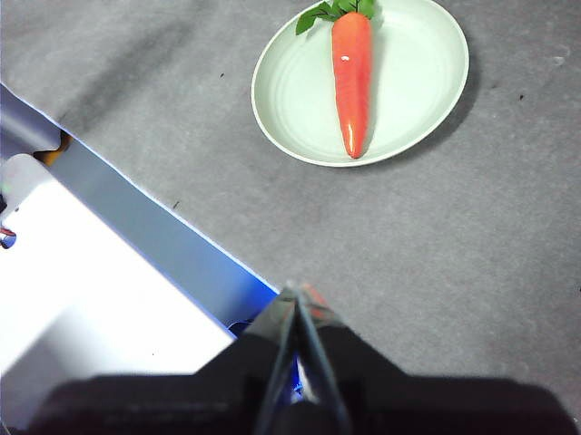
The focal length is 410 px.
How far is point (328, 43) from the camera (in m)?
0.432
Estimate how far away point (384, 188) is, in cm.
35.5
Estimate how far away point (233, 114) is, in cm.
43.3
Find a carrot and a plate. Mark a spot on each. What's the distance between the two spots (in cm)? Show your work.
Carrot: pixel (353, 76), depth ≈ 36.5 cm
Plate: pixel (418, 73), depth ≈ 38.2 cm
Gap in the image plane ≈ 6.3 cm
Depth gap = 38.2 - 36.5 = 1.7 cm
Straight-line distance = √(gap in the image plane² + depth gap²) = √(6.3² + 1.7²) = 6.5 cm
